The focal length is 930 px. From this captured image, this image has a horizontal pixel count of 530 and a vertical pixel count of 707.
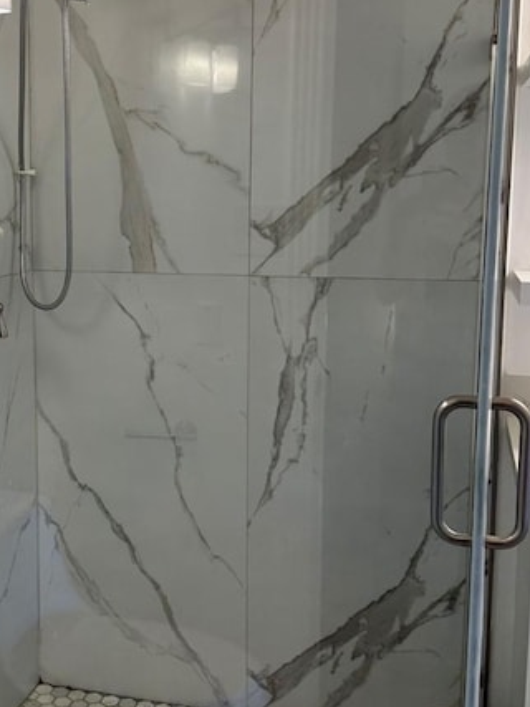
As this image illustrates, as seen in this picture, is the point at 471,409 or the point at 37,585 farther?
the point at 37,585

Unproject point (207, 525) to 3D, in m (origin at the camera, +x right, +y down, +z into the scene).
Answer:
(-0.15, 0.43, 2.34)

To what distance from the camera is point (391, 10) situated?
2044mm

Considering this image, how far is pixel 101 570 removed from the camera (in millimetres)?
2382

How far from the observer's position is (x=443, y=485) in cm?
205

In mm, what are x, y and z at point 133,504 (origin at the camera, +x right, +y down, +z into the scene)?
(-334, 379, 2348)

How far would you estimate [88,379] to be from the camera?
7.56ft

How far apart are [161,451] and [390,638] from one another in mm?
707

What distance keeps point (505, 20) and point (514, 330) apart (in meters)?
0.97

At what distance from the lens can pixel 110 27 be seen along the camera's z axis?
210cm

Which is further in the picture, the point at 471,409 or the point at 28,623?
the point at 28,623

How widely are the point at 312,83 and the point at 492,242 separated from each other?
808mm

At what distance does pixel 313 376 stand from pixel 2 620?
3.21 ft

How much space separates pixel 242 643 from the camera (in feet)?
7.79

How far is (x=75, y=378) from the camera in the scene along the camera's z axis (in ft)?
7.56

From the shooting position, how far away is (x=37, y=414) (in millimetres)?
2319

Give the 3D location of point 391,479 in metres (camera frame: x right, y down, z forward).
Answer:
(0.29, 0.29, 2.24)

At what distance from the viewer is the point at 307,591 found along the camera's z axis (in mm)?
2342

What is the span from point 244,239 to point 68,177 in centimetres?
44

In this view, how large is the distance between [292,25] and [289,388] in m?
0.84
